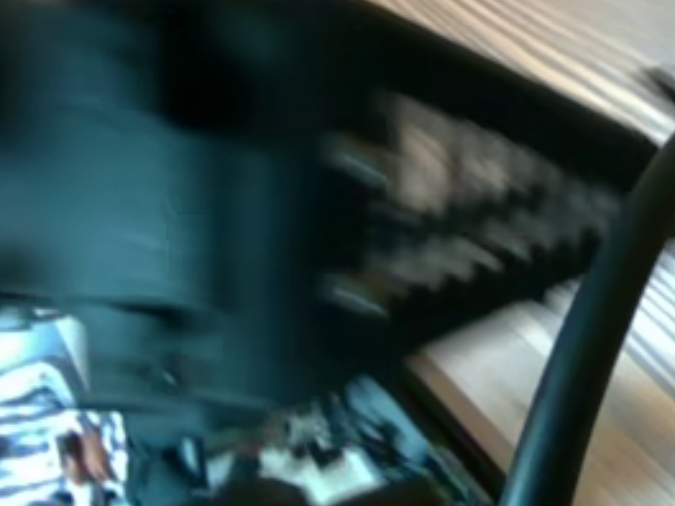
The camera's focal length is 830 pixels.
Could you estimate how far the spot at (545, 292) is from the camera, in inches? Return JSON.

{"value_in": 5.4}

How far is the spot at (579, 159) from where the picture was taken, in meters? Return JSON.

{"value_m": 0.132}

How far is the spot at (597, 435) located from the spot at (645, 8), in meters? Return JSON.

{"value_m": 0.182}

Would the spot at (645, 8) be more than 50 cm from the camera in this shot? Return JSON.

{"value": false}

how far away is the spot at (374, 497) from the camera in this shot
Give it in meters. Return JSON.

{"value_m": 0.420}

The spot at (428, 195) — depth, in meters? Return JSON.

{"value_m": 0.129}

